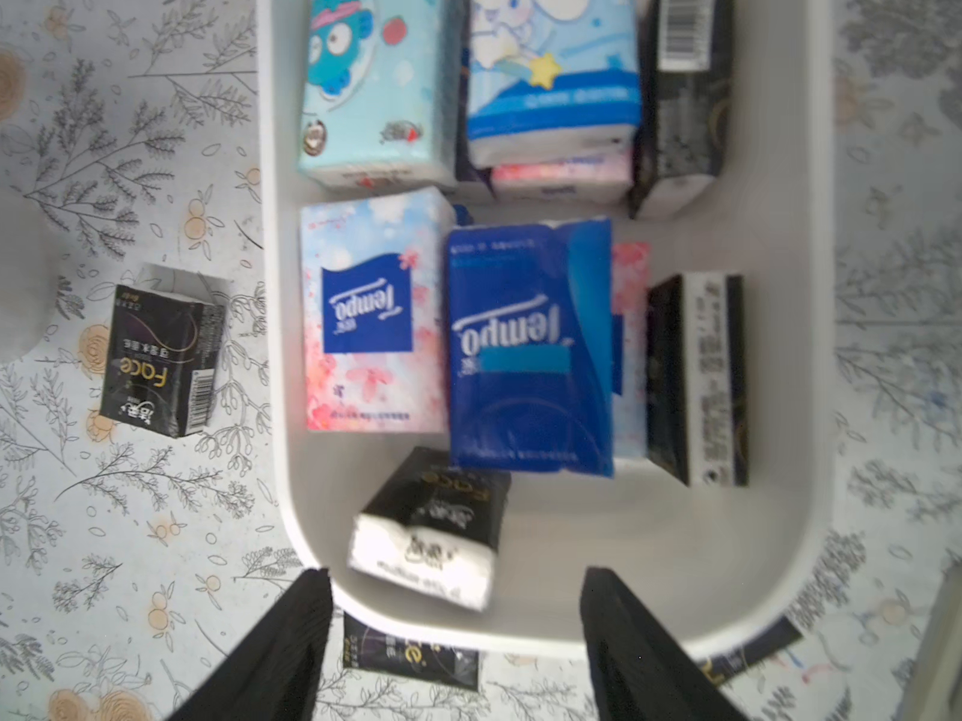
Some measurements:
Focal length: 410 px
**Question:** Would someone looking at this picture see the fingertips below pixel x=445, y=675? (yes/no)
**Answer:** no

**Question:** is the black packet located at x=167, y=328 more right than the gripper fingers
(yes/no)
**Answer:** no

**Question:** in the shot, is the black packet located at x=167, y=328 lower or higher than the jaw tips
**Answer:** higher

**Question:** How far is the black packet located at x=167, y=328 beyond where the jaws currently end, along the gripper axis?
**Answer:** 11.4 centimeters

